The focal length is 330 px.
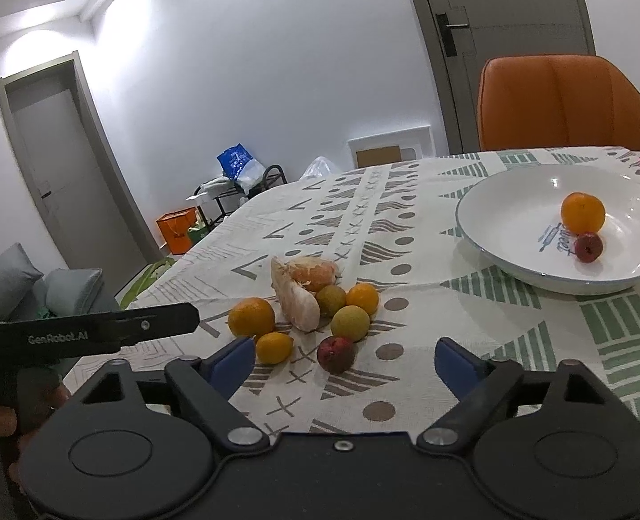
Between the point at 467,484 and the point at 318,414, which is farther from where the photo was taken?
the point at 318,414

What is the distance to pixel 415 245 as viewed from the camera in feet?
1.026

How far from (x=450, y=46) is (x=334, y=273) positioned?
5.162 feet

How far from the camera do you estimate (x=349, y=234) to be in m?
0.368

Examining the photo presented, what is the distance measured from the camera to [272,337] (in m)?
0.240

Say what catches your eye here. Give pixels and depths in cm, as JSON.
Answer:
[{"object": "white plate", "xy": [504, 230], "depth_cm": 27.2}, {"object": "dark red fruit", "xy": [335, 353], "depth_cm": 20.9}, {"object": "orange chair", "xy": [563, 101], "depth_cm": 55.5}]

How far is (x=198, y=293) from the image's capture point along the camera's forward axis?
0.369 metres

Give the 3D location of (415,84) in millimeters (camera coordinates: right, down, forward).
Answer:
(468, -893, 1471)

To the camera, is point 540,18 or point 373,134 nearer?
point 540,18

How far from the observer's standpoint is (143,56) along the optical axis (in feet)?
6.094

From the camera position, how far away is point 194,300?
0.356 metres

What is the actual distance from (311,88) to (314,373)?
70.14 inches

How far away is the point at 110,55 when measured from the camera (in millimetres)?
1929

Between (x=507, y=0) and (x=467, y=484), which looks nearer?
(x=467, y=484)

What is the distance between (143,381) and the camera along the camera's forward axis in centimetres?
8.0

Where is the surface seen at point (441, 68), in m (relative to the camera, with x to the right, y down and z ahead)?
(0.581, -0.949, 1.370)

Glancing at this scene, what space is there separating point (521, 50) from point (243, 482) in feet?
5.908

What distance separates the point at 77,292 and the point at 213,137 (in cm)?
132.0
